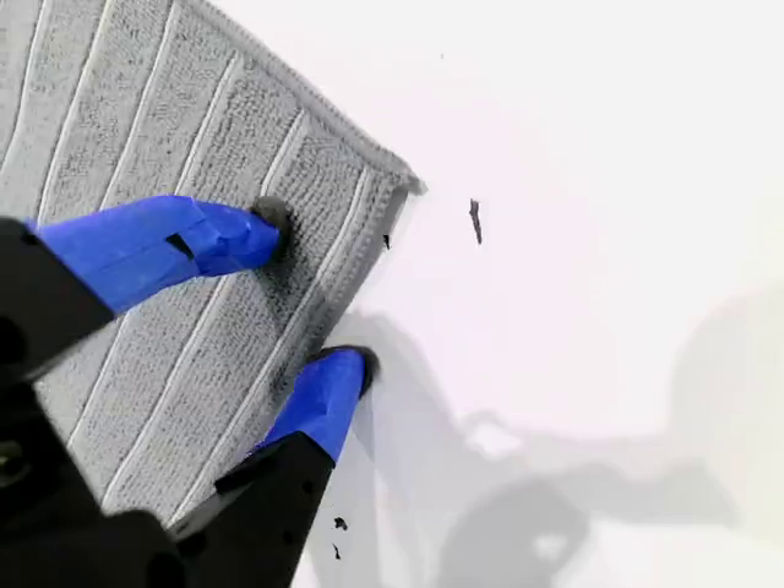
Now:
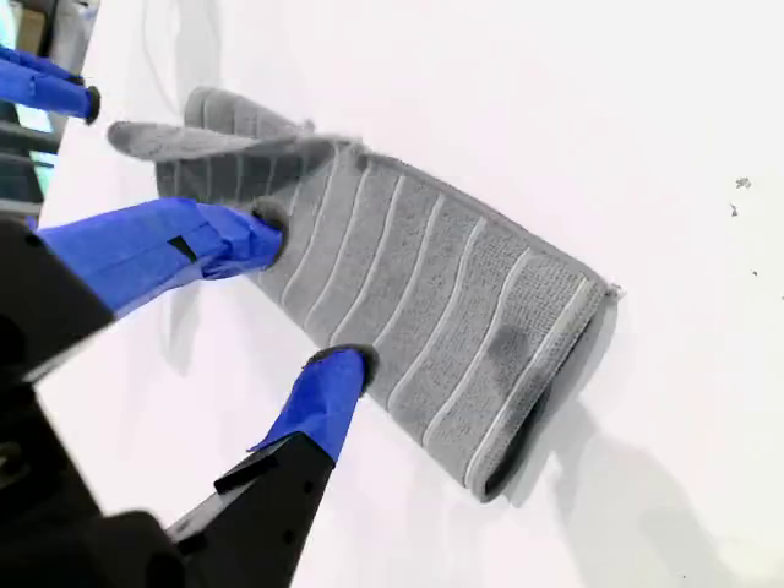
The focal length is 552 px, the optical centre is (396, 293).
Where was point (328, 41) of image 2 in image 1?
out of view
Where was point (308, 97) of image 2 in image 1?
out of view
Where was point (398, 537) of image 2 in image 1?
out of view
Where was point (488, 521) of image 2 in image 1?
out of view
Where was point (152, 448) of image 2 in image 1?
out of view
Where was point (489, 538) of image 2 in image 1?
out of view
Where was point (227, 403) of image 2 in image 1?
out of view
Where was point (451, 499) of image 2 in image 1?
out of view
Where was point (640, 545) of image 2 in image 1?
out of view
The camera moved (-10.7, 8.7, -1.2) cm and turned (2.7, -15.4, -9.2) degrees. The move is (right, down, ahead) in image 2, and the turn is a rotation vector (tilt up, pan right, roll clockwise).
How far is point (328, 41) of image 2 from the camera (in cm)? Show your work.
Same point in image 1: out of view, so can't triangulate
Depth by eye ~ 35.2 cm
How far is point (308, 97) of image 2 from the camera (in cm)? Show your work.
Same point in image 1: out of view, so can't triangulate
Depth by eye ~ 36.5 cm
